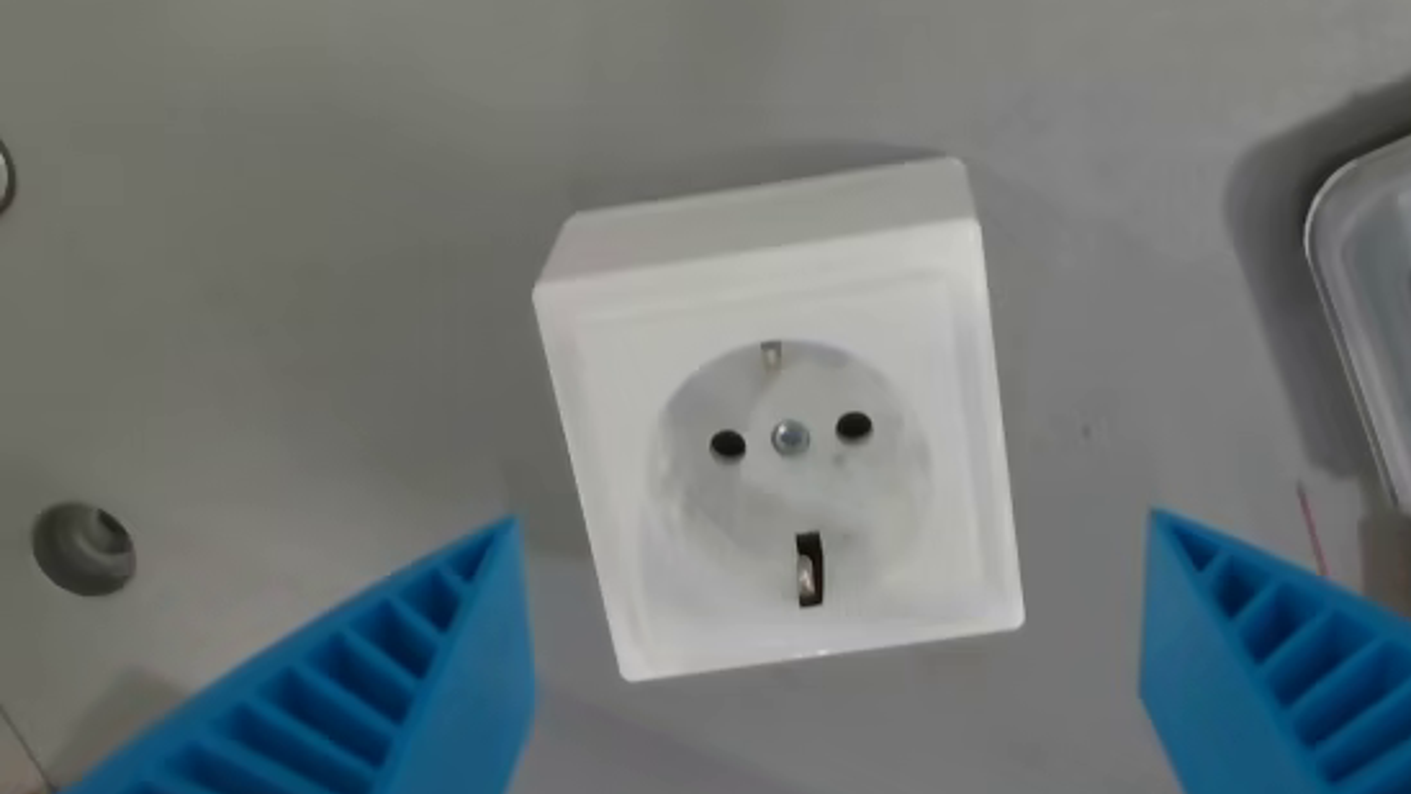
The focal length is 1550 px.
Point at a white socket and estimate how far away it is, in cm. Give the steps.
Location: (774, 353)
Edge pixels: (746, 191), (817, 656)
Apparent size = sqrt((817 - 746)**2 + (656 - 191)**2) = 470 px
Physical size ~ 7.3 cm
Depth = focal length * physical size / apparent size = 1550 * 7.3 / 470 = 24.1 cm
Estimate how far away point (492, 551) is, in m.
0.143
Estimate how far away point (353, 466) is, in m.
0.269
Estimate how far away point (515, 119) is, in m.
0.245
